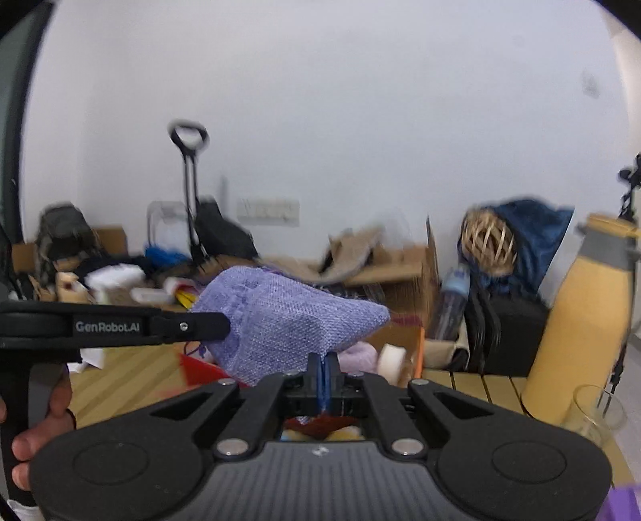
Q: How far is the spot at x=408, y=128 from where the picture was taken?
A: I'd say 0.863 m.
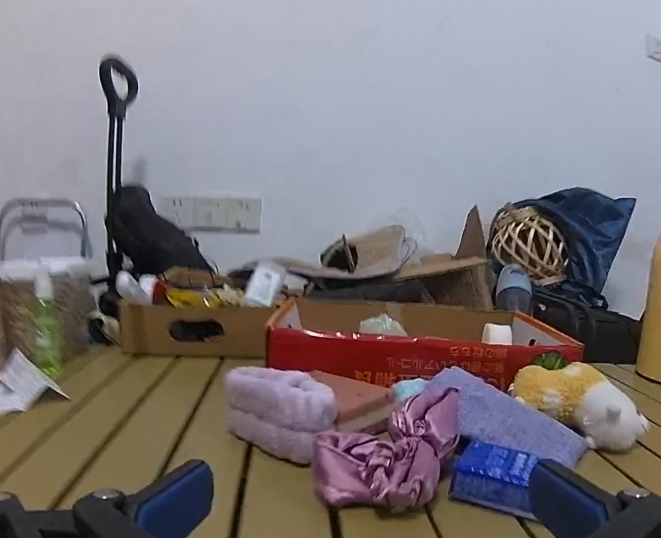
Q: How far is the spot at x=110, y=521 from where the picture was taken?
A: I'd say 0.079 m.
